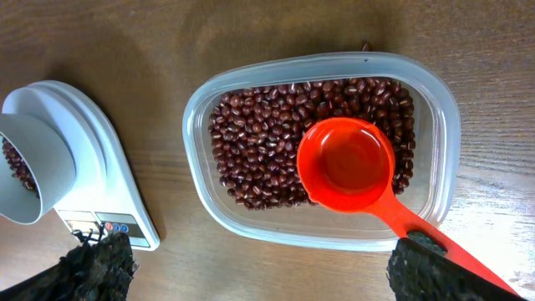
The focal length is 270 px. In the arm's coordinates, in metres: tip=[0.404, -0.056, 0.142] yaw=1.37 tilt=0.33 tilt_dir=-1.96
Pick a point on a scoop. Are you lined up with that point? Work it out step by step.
Scoop: at (346, 159)
Spot straight below the gripper: (312, 152)
Gap right in the image ≈ 0.022 m
Gap up in the image ≈ -0.005 m
Image right, in the arm's axes = (cos(yaw), sin(yaw)) = (cos(1.37), sin(1.37)) = (0.199, 0.980)
Image up, in the arm's axes = (-sin(yaw), cos(yaw)) = (-0.980, 0.199)
Move = gap right × image right + gap up × image up = 0.022 × (0.199, 0.980) + (-0.005) × (-0.980, 0.199) = (0.009, 0.021) m
Target = tip + move = (0.404, -0.056) + (0.009, 0.021) = (0.413, -0.035) m
Length of the move = √(0.009² + 0.021²) = 0.023 m
Lined up (within 0.02 m)? 0.023 ≥ 0.02, so no
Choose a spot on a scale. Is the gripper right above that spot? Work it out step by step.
Scale: at (103, 201)
Spot straight below the gripper: (312, 152)
Gap right in the image ≈ -0.254 m
Gap up in the image ≈ -0.110 m
Image right, in the arm's axes = (cos(yaw), sin(yaw)) = (cos(1.37), sin(1.37)) = (0.199, 0.980)
Image up, in the arm's axes = (-sin(yaw), cos(yaw)) = (-0.980, 0.199)
Move = gap right × image right + gap up × image up = -0.254 × (0.199, 0.980) + (-0.110) × (-0.980, 0.199) = (0.057, -0.271) m
Target = tip + move = (0.404, -0.056) + (0.057, -0.271) = (0.461, -0.327) m
Length of the move = √(0.057² + (-0.271)²) = 0.277 m
Lined up (within 0.02 m)? 0.277 ≥ 0.02, so no
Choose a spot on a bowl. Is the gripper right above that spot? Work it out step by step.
Bowl: at (34, 139)
Spot straight below the gripper: (312, 152)
Gap right in the image ≈ -0.263 m
Gap up in the image ≈ -0.017 m, ignoring height (the point only appears above the landing spot because of the viewpoint)
Image right, in the arm's axes = (cos(yaw), sin(yaw)) = (cos(1.37), sin(1.37)) = (0.199, 0.980)
Image up, in the arm's axes = (-sin(yaw), cos(yaw)) = (-0.980, 0.199)
Move = gap right × image right + gap up × image up = -0.263 × (0.199, 0.980) + (-0.017) × (-0.980, 0.199) = (-0.036, -0.261) m
Target = tip + move = (0.404, -0.056) + (-0.036, -0.261) = (0.368, -0.317) m
Length of the move = √((-0.036)² + (-0.261)²) = 0.263 m
Lined up (within 0.02 m)? 0.263 ≥ 0.02, so no
